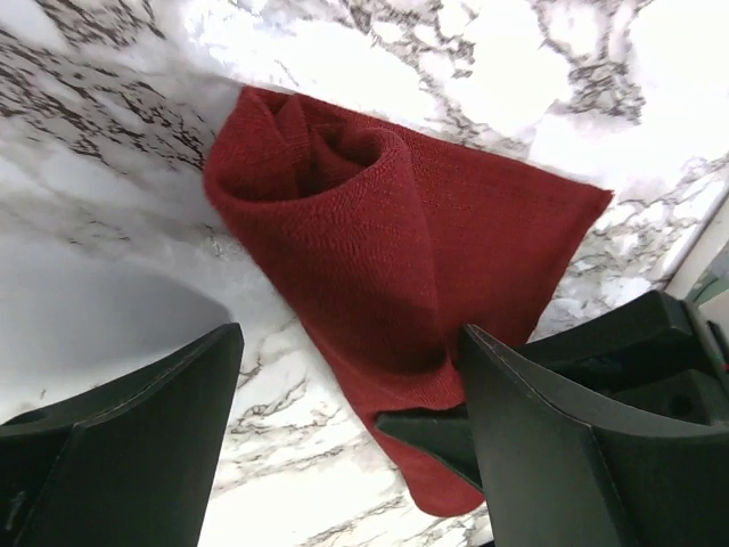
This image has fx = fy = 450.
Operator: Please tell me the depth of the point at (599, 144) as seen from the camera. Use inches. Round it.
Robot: approximately 8 inches
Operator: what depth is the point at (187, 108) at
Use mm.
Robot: approximately 113 millimeters
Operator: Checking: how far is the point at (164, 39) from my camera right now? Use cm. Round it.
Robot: approximately 10 centimeters
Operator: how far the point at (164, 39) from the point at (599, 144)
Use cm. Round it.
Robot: approximately 19 centimeters
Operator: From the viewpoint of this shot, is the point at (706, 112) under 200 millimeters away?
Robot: no
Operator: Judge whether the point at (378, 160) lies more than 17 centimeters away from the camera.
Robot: no
